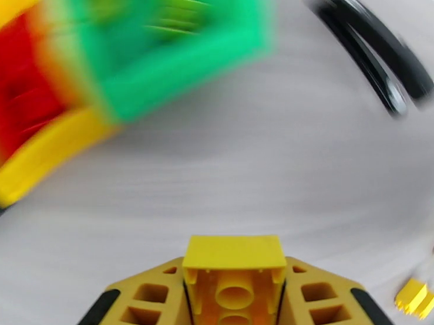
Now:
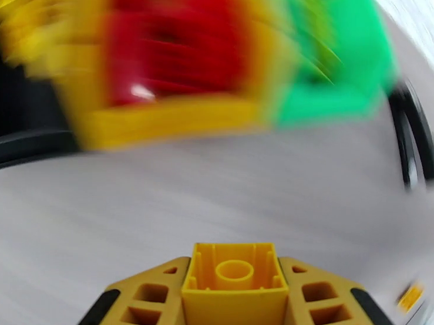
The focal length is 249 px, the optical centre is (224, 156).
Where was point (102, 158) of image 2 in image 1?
[29, 204]
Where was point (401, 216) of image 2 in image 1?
[401, 151]
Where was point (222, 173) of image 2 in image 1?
[119, 183]
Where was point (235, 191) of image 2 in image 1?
[139, 197]
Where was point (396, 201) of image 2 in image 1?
[386, 135]
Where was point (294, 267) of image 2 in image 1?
on the gripper
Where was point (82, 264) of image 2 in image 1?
[52, 295]
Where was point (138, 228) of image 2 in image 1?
[73, 255]
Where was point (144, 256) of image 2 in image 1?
[87, 278]
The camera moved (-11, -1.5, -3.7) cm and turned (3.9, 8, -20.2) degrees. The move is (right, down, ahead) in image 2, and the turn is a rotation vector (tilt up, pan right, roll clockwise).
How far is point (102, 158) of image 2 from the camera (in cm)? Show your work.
In image 1: (29, 204)
Lens distortion: too large to triangulate
Depth by eye ≈ 17.3 cm
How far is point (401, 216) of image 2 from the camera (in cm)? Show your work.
In image 1: (401, 151)
Lens distortion: too large to triangulate
Depth by eye ≈ 29.5 cm
